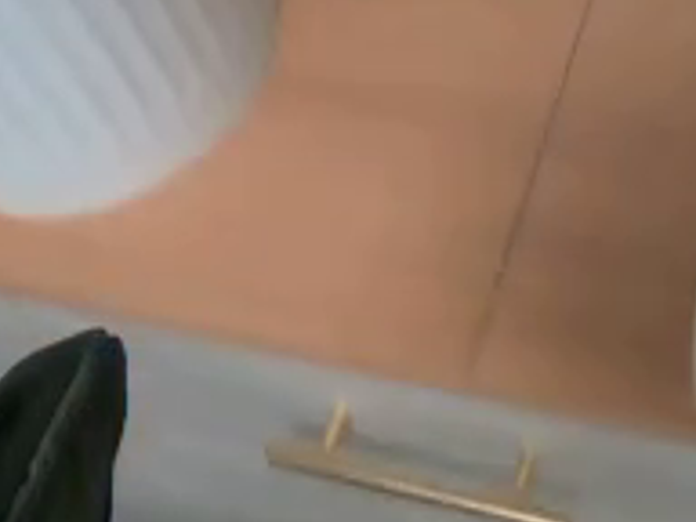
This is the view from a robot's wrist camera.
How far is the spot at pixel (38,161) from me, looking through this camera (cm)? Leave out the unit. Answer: 43.4
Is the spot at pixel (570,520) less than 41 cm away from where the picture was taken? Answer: No.
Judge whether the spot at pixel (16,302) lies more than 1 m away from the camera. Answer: No.
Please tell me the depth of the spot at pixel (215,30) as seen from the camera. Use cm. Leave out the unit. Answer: 44.7
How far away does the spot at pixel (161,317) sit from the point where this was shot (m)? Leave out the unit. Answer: 0.441
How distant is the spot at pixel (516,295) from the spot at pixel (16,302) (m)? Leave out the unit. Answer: 0.192
